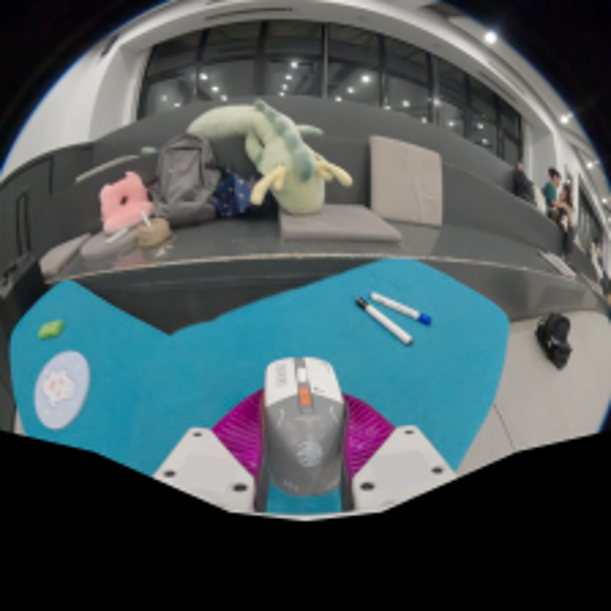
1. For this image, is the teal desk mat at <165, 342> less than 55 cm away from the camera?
yes
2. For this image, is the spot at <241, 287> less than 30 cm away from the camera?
no
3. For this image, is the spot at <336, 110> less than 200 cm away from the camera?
yes
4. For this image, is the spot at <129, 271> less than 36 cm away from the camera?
no
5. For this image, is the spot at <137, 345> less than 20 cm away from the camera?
no
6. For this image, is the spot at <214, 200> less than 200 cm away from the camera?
yes
